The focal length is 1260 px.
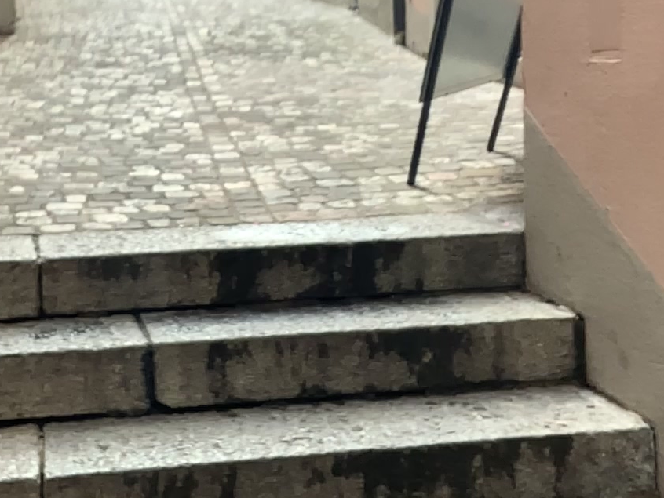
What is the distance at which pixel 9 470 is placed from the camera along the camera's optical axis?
2.40 meters

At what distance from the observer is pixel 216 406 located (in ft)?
9.03

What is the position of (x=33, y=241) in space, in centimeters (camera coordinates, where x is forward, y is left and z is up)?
(329, 79, 2)

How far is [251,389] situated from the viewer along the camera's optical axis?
283 centimetres

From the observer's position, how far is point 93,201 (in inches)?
147

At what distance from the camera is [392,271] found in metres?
3.38

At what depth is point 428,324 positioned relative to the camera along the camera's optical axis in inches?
117

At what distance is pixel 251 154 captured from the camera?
4274 millimetres

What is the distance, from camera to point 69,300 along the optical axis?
10.0 feet

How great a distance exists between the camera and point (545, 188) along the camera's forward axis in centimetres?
321
